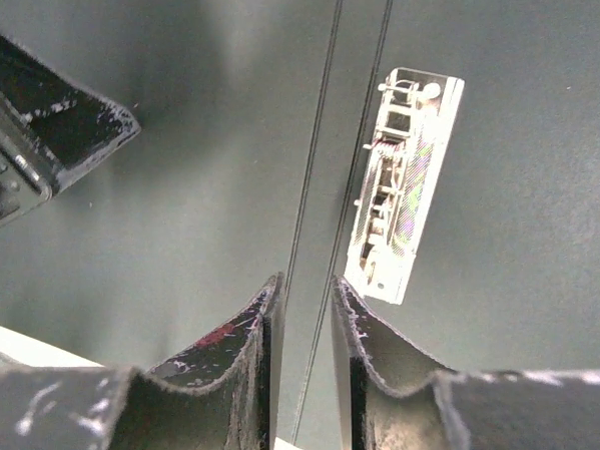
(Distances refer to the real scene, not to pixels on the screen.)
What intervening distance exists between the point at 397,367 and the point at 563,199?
0.433 ft

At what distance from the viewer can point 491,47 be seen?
0.16 meters

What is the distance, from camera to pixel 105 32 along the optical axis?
0.21 meters

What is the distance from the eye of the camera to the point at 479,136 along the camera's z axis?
0.17 m

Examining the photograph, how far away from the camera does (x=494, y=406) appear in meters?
0.03

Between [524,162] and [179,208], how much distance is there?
0.16 meters

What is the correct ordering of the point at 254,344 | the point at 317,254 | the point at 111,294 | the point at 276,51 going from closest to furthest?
the point at 254,344 < the point at 276,51 < the point at 317,254 < the point at 111,294

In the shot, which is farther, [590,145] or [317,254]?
[317,254]

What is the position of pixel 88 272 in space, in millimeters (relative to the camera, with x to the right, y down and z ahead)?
(-123, 27, 257)

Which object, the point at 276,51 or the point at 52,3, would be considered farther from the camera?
the point at 52,3

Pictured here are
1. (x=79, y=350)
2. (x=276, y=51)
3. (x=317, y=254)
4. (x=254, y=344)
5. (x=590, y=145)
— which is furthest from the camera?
(x=79, y=350)

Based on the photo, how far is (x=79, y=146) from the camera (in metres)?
0.17

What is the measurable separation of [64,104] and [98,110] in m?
0.02

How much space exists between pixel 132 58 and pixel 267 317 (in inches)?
6.42

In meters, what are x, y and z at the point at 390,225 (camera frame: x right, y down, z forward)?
(0.040, 0.000, 0.192)

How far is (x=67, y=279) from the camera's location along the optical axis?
0.27 meters

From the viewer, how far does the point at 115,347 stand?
26.8cm

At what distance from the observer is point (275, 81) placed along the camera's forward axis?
0.19 meters

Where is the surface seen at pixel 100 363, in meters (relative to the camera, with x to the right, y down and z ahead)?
(-0.125, 0.087, 0.276)

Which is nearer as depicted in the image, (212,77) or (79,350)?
(212,77)

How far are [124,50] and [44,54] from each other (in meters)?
0.05

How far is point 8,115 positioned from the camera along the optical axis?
13.4cm
